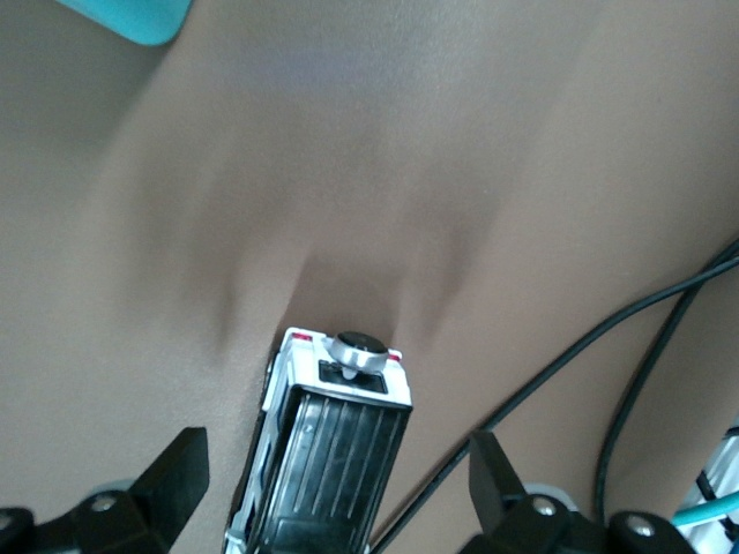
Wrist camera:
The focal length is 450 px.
For the fingers to point straight at the bin at pixel (128,17), how much horizontal and vertical travel is needed?
0.062 metres left; 0.141 metres up
how far up or down should you move the gripper, in its own frame, to line up on the jeep at pixel (336,439)?
0.004 metres up
Quick one: depth of the bin at pixel (128,17)?
0.132 metres
the depth at the jeep at pixel (336,439)?
0.156 metres
